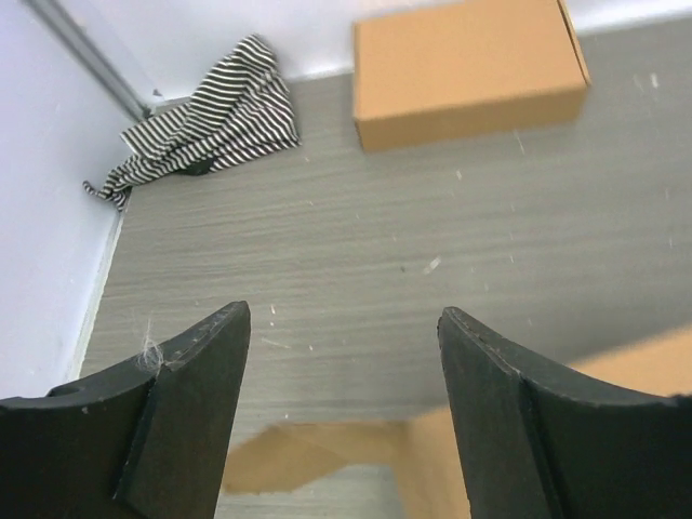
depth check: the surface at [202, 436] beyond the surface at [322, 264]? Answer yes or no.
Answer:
No
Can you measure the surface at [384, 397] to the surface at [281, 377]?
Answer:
Approx. 11.1 centimeters
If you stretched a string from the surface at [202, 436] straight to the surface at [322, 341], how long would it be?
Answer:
Approx. 35.4 centimeters
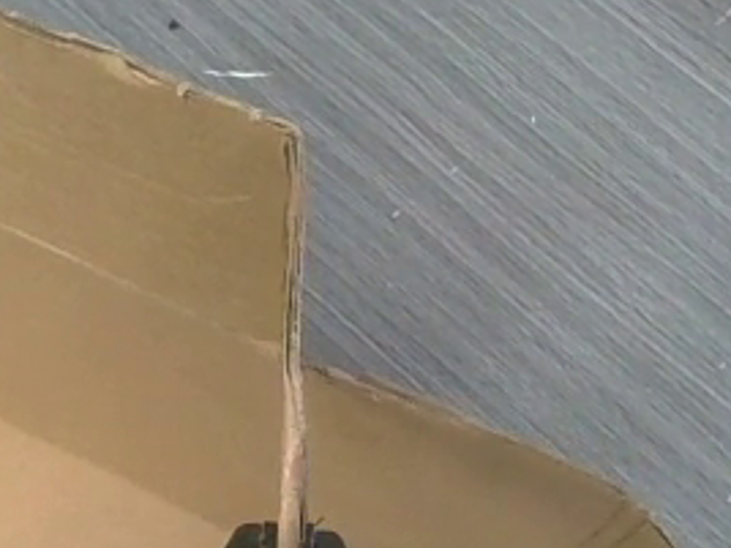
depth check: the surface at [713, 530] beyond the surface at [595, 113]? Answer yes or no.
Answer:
No
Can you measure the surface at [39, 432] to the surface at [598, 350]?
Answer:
Approx. 19.4 centimeters
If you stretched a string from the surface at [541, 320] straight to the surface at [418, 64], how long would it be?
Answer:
Approx. 11.0 centimeters
